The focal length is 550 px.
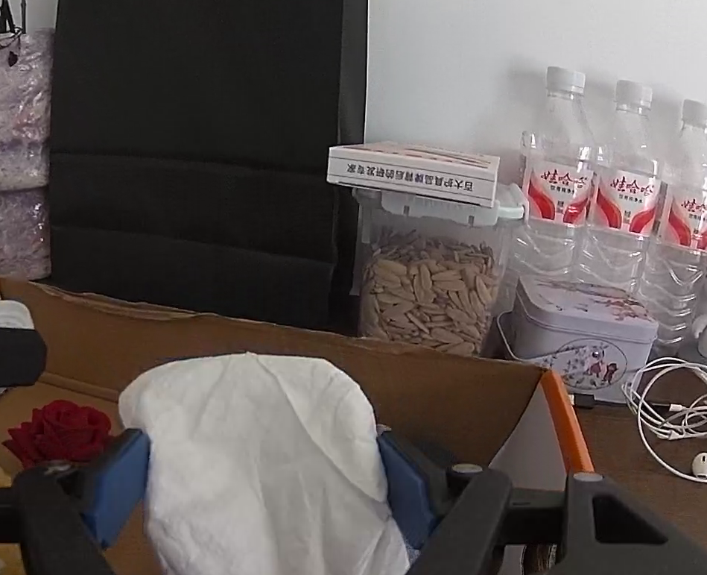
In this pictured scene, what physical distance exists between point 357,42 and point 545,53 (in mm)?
169

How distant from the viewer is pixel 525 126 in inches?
17.88

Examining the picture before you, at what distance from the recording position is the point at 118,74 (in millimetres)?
387

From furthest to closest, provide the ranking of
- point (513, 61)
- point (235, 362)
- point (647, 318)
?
1. point (513, 61)
2. point (647, 318)
3. point (235, 362)

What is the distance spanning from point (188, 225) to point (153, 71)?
124mm

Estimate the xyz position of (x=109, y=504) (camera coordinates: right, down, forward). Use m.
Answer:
(-0.046, 0.042, 0.093)

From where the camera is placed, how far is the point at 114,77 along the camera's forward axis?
1.275ft

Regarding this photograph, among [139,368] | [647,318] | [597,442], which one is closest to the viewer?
[139,368]

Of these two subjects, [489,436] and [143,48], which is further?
[143,48]

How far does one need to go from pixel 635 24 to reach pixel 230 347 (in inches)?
16.86

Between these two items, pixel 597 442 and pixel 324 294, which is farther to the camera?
pixel 324 294

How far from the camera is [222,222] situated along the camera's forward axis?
1.336ft

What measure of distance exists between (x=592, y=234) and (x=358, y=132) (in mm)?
207

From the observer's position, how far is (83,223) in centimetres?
43.1

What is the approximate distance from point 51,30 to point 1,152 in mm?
119

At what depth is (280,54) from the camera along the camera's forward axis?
1.169ft

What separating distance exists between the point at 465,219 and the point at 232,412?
9.89 inches

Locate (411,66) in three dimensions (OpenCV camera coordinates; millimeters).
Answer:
(55, -190, 453)

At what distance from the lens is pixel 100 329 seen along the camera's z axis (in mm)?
292

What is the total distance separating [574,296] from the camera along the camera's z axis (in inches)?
15.50

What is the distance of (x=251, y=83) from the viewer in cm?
36.8

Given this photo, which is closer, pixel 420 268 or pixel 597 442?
pixel 597 442

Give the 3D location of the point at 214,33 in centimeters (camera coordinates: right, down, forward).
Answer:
(-9.5, -18.6, 36.4)
